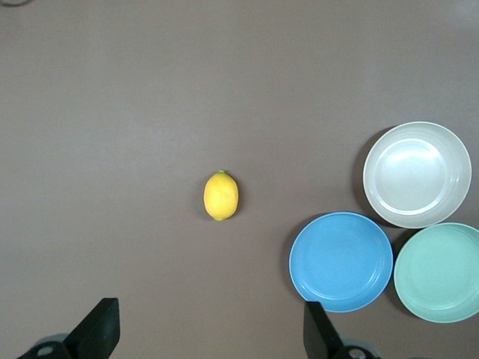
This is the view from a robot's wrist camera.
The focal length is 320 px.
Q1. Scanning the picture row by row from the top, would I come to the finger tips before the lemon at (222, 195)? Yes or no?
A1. No.

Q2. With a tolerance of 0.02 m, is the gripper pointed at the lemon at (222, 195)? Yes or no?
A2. No

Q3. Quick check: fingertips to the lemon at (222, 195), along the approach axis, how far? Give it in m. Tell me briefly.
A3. Roughly 0.383 m ahead of the tips.

